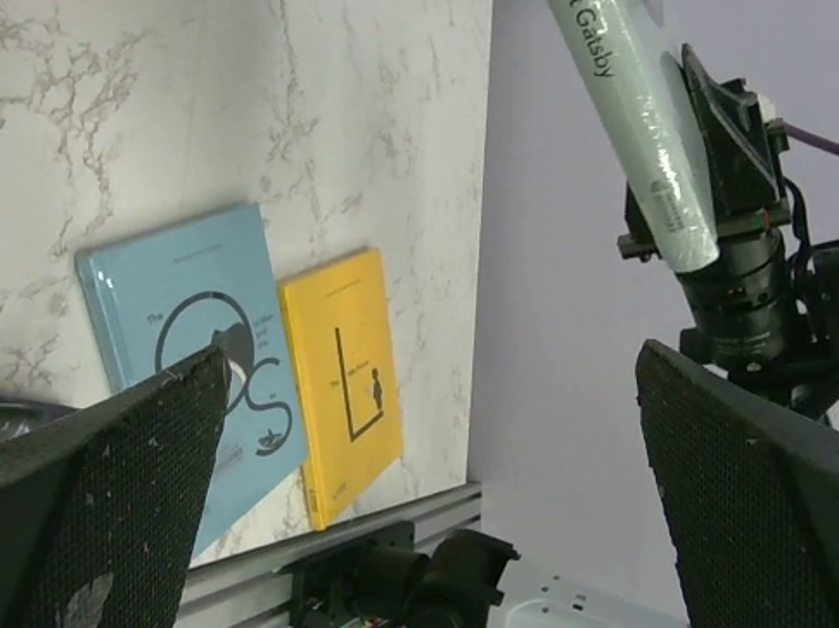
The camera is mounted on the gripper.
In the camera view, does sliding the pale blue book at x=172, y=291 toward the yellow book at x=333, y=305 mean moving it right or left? right
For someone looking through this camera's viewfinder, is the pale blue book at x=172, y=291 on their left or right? left
